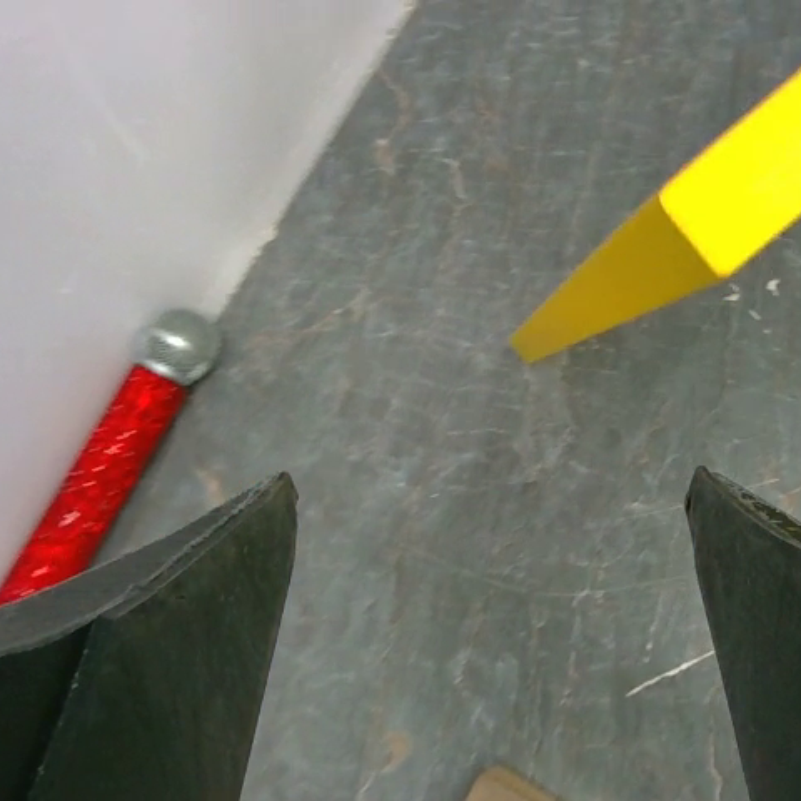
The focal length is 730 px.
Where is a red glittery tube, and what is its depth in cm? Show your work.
Pixel: (67, 538)
Edge pixels: (75, 460), (130, 492)
Size in the image = √((130 - 75)² + (492 - 460)²) = 64 px
Actual size ≈ 3.8 cm
Depth = focal length × actual size / size in the image = 730 × 3.8 / 64 = 43.3 cm
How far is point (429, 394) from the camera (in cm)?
47.0
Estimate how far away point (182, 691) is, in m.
0.095
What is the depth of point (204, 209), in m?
0.504
